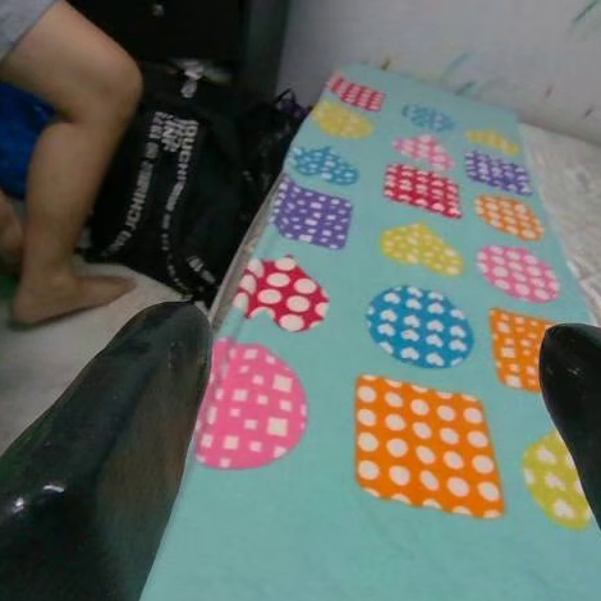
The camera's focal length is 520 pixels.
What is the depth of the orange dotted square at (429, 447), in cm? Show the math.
Actual size ≈ 13.5 cm
Edges: (355, 434), (495, 459)
Size in the image = √((495 - 355)² + (459 - 434)²) = 142 px
Distance from the camera = focal length × actual size / size in the image = 520 × 13.5 / 142 = 49.4 cm
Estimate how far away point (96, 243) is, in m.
1.105
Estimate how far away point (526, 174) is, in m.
1.044
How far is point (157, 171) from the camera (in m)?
1.034
